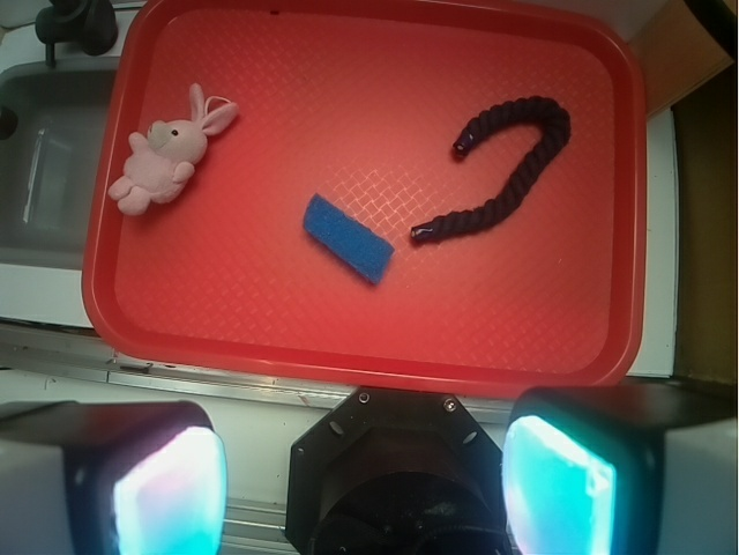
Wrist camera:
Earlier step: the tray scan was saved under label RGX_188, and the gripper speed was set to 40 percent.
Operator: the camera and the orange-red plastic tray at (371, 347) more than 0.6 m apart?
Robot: No
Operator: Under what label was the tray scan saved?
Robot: The tray scan was saved under label RGX_188.
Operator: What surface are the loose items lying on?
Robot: A red plastic tray
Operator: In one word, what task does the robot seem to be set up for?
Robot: Picking
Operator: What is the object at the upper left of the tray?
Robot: It is a pink plush bunny with a small loop on its head.
